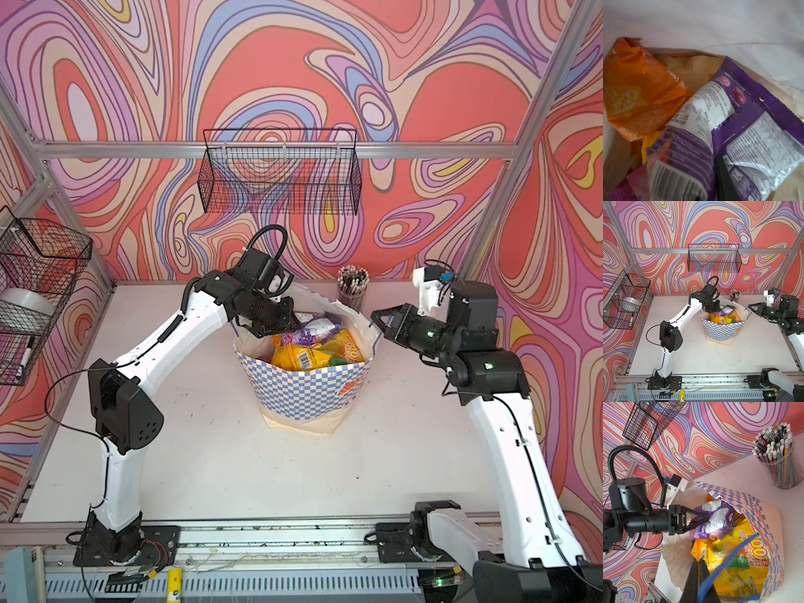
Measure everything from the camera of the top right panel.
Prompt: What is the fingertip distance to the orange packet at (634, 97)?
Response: 0.082 m.

